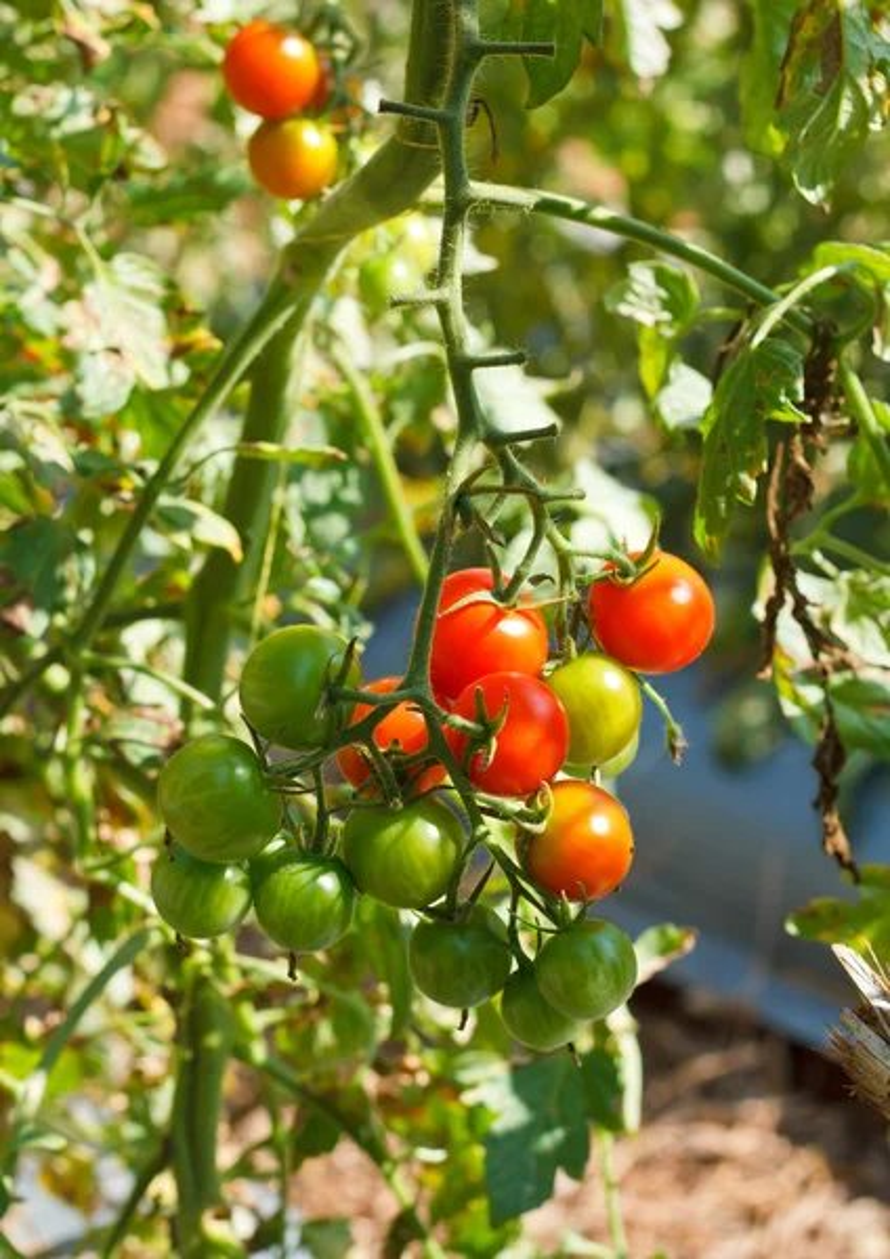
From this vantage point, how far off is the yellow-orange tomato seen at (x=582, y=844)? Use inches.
21.1 inches, roughly.
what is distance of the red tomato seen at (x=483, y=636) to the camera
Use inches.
About 21.3 inches.
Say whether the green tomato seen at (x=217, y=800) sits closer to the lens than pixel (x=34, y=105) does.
yes
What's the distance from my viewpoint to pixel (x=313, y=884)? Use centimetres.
It's 53.4 centimetres away.
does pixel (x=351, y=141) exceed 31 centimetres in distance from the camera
yes
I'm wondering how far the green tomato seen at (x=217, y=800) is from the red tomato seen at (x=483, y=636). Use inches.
It's about 2.9 inches.
